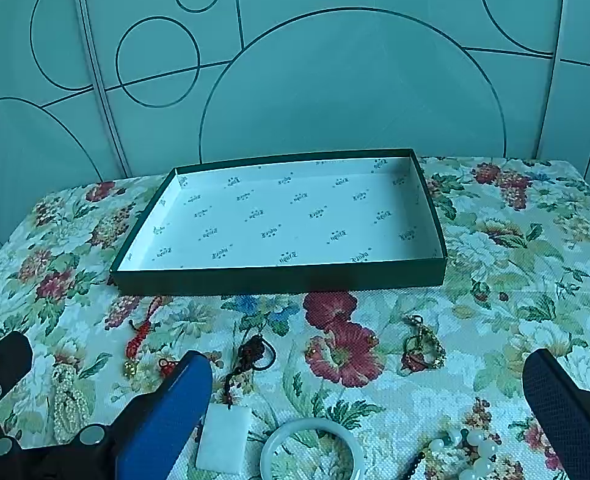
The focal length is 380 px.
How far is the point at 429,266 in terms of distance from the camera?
312 millimetres

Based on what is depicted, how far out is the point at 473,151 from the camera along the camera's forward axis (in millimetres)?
548

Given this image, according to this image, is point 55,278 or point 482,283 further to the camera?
point 55,278

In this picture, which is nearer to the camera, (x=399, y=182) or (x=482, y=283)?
(x=482, y=283)

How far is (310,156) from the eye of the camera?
1.607ft

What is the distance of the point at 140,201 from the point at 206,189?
0.111m

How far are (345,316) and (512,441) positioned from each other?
174mm

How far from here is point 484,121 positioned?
514mm

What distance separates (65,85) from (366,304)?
2.060 ft

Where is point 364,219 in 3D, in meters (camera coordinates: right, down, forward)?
(0.078, -0.024, 0.420)

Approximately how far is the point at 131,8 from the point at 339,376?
57.1 centimetres

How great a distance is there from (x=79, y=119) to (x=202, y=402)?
2.180 feet

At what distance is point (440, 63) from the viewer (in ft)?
1.543

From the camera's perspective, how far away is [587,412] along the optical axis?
0.196 feet

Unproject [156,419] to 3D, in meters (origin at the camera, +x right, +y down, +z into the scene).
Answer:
(-0.036, 0.043, 0.082)

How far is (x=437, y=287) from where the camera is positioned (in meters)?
0.329

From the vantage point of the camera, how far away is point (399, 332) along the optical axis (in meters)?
0.297

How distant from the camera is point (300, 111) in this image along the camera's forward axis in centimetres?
54.7

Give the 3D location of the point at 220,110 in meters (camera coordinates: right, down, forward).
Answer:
(-0.123, -0.200, 0.559)

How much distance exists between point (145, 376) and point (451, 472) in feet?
0.844

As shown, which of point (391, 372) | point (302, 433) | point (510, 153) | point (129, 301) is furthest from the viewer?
point (510, 153)

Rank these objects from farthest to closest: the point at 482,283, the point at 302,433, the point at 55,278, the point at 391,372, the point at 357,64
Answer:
the point at 357,64, the point at 55,278, the point at 482,283, the point at 391,372, the point at 302,433

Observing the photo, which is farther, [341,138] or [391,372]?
[341,138]
